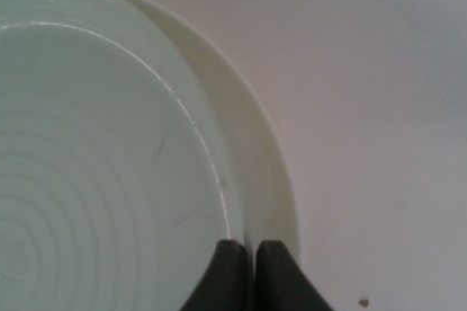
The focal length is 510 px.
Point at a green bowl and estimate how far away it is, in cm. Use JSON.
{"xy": [32, 153], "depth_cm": 19.5}
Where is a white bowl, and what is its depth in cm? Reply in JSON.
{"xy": [259, 165], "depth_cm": 19.0}
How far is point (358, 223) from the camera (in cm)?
17.6
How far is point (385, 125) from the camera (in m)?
0.173
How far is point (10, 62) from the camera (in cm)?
20.0
